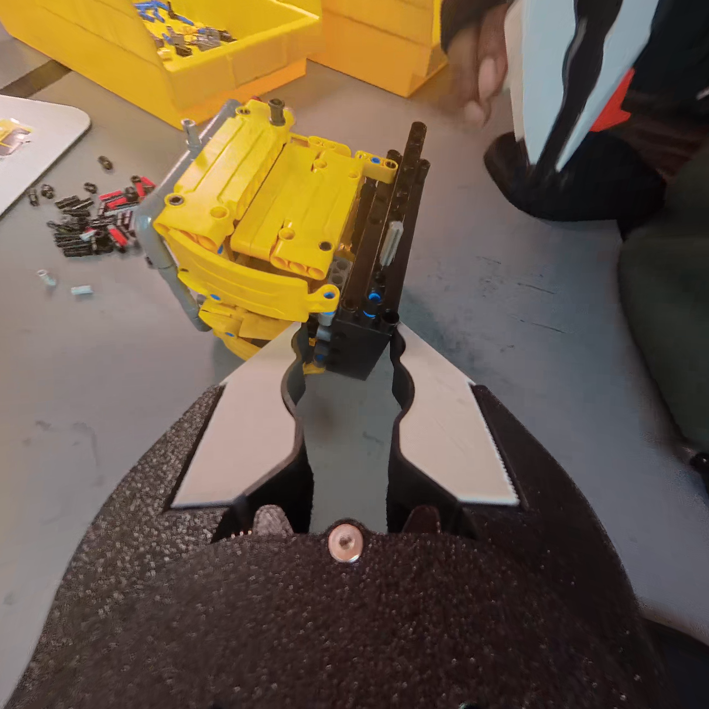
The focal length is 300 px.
Of the white printed sheet at (30, 141) and the spot at (325, 10), nearest the camera position is the white printed sheet at (30, 141).
In this photo, of the spot at (645, 165) and the spot at (346, 353), the more distant one is the spot at (645, 165).
The distance from the white printed sheet at (30, 141) to the spot at (645, 165) is 581 millimetres.
The spot at (538, 196) is at a depth of 274 millimetres.
The spot at (538, 196) and the spot at (298, 304) sit about 281 millimetres from each other.
